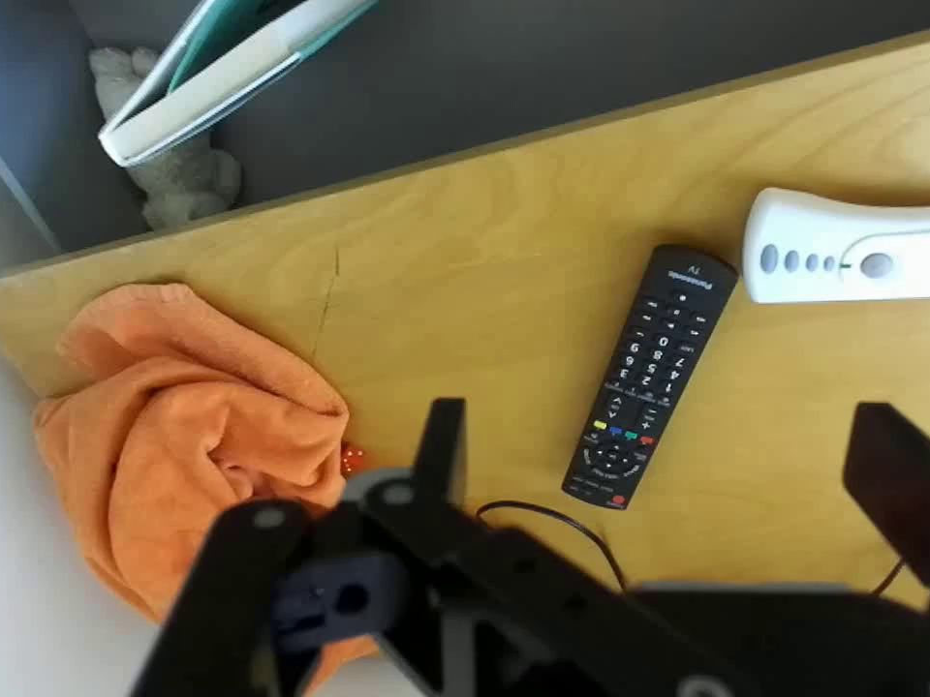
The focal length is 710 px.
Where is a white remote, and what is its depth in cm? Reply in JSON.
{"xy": [882, 246], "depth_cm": 35.4}
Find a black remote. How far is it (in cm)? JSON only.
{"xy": [649, 378], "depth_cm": 43.8}
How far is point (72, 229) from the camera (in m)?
0.624
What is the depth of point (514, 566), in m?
0.090
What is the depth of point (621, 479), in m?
0.493
